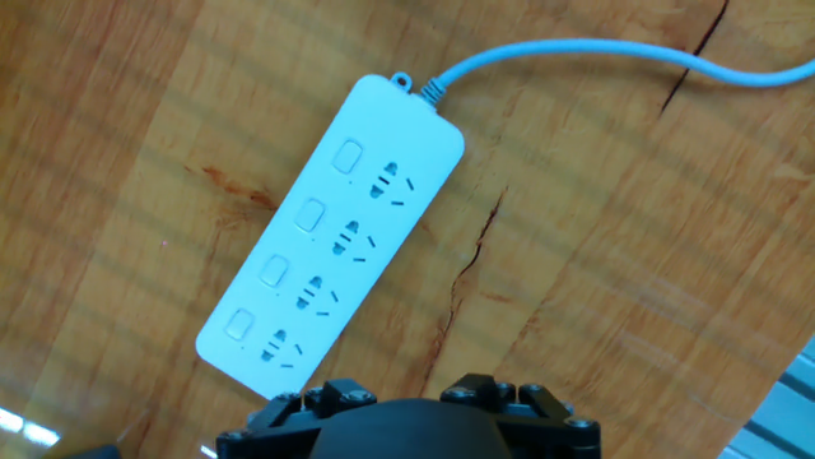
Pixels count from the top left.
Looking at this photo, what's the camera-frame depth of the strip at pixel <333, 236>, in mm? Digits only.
353
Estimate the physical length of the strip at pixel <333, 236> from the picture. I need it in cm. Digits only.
21
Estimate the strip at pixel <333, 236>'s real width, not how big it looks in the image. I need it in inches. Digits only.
3
